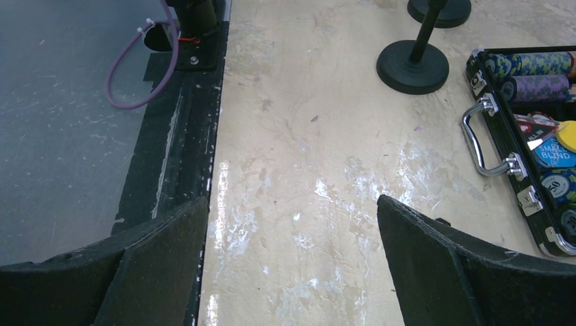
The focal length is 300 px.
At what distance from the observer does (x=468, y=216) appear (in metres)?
0.346

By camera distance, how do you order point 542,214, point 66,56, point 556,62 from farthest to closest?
point 66,56 > point 556,62 > point 542,214

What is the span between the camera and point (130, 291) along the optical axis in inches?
3.09

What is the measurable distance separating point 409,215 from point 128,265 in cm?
9.7

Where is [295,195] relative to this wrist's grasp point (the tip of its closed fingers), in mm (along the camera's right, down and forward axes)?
(4, 9, 221)

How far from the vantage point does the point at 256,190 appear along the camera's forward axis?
374mm

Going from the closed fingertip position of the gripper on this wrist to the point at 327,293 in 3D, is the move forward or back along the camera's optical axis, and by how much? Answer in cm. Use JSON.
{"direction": "forward", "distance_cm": 16.3}

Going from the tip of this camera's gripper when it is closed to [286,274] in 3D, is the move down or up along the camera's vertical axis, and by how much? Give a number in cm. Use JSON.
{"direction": "down", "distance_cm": 9.1}

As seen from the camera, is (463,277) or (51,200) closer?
(463,277)

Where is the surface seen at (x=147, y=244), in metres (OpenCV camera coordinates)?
(-0.045, 0.024, 0.090)

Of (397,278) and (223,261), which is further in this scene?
(223,261)

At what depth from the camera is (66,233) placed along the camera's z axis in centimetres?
34.8

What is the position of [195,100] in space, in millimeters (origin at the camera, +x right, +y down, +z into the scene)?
(-149, -102, 449)

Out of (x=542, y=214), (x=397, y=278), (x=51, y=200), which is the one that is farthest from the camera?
(x=51, y=200)

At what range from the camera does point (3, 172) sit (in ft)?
1.288

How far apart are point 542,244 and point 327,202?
0.765 ft

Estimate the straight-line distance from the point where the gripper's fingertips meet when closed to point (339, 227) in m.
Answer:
0.210

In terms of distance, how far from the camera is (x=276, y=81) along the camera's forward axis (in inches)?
18.37

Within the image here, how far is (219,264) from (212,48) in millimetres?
356

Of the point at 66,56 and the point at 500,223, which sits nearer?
the point at 500,223

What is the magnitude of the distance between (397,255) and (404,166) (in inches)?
11.32

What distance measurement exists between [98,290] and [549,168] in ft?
1.490

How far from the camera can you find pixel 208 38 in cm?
50.6

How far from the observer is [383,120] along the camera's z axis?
1.379ft

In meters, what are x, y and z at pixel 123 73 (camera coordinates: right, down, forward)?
(-0.279, -0.155, 0.480)

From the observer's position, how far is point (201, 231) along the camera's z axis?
13.7 centimetres

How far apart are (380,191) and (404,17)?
359mm
